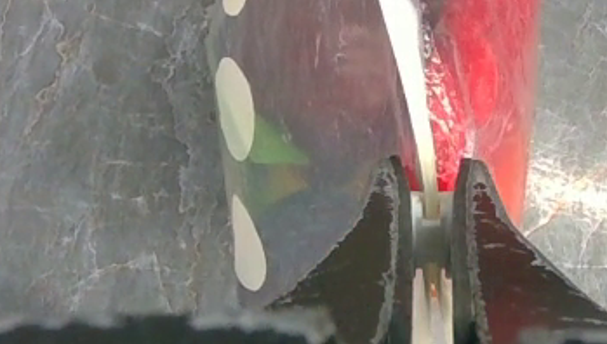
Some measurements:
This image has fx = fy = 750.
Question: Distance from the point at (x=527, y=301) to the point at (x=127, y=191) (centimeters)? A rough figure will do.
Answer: 29 cm

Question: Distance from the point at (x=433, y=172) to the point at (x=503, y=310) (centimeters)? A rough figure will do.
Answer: 5 cm

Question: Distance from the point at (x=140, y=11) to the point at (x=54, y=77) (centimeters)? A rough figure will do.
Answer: 5 cm

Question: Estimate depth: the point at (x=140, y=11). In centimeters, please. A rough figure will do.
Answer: 36 cm

